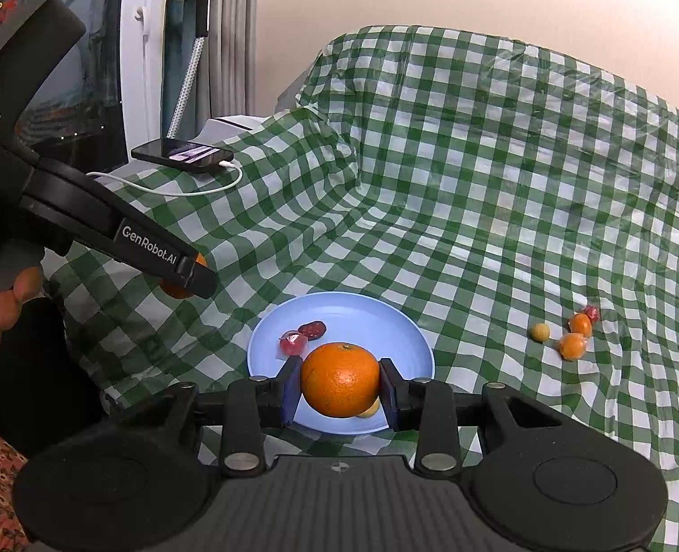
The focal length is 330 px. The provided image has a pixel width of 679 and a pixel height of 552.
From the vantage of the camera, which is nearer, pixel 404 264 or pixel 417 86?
pixel 404 264

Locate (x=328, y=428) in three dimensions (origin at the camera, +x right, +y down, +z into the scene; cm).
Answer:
(-1.0, 14.2, 28.8)

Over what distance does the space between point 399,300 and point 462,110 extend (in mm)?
434

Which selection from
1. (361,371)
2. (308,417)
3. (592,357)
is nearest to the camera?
(361,371)

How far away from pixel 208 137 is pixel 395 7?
66.4 centimetres

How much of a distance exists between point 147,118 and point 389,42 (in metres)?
0.84

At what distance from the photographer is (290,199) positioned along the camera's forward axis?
21.78 inches

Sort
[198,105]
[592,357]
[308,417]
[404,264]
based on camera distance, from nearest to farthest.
[308,417] < [592,357] < [404,264] < [198,105]

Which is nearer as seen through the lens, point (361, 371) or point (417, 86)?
point (361, 371)

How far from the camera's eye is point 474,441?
0.29 m

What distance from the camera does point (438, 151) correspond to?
25.21 inches

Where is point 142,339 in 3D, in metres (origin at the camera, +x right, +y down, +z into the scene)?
(-0.203, 0.063, 0.297)

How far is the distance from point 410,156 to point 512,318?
39.4cm

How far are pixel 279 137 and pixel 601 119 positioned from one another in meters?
0.65

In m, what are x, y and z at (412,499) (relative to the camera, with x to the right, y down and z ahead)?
(0.012, 0.037, 0.046)

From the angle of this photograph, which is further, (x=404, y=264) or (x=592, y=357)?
(x=404, y=264)

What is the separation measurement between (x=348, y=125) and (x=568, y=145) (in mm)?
483

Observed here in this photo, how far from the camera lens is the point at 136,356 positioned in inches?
11.62

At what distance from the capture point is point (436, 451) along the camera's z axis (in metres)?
0.06

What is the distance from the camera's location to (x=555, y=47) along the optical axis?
22.61 inches

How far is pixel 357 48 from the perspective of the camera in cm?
63.8

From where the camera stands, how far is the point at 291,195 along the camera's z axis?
55.6 cm

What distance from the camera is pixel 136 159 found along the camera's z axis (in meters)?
0.41
